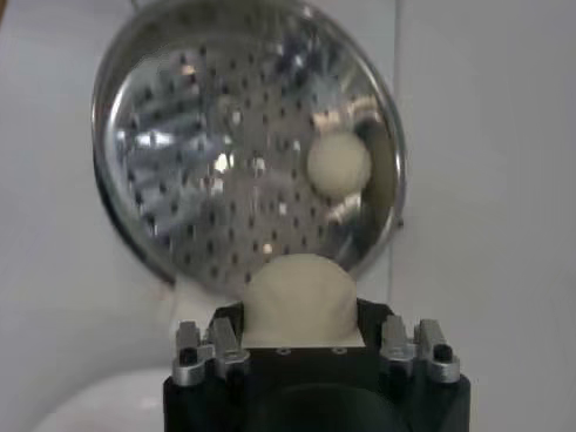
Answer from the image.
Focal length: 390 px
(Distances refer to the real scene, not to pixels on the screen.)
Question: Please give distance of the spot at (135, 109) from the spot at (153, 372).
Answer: 11.6 inches

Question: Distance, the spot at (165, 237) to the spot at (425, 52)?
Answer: 24.1 inches

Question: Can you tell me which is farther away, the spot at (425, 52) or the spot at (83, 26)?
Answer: The spot at (425, 52)

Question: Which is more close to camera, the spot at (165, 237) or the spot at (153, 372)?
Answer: The spot at (165, 237)

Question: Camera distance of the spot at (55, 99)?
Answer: 19.0 inches

